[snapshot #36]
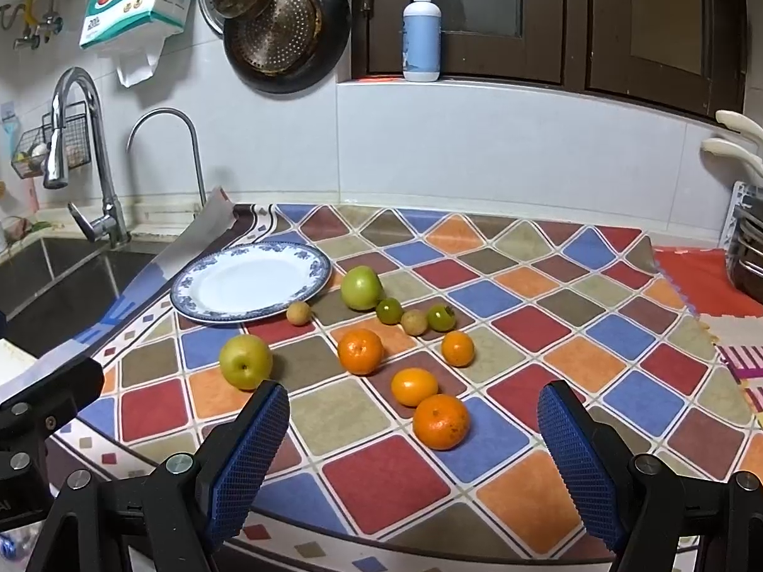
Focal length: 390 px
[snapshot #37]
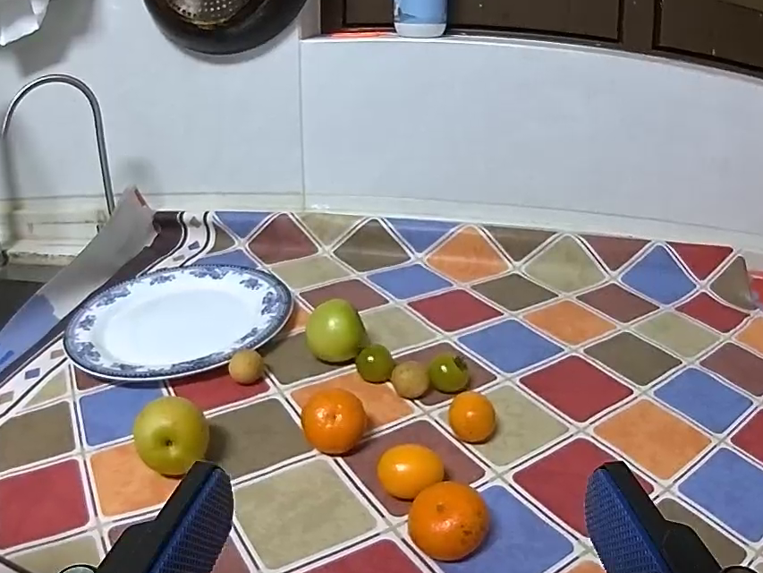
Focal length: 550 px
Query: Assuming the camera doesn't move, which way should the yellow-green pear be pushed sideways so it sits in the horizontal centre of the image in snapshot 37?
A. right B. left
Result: A. right
